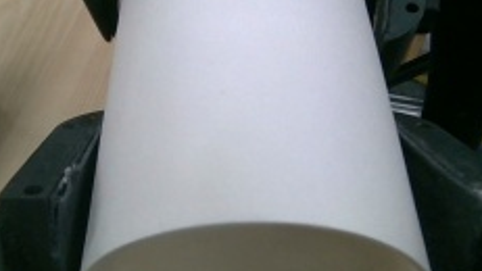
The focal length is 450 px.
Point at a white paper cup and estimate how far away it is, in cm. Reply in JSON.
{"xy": [255, 263], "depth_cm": 6.1}
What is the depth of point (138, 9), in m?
0.086
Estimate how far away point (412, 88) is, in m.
1.584
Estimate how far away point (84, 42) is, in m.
0.316
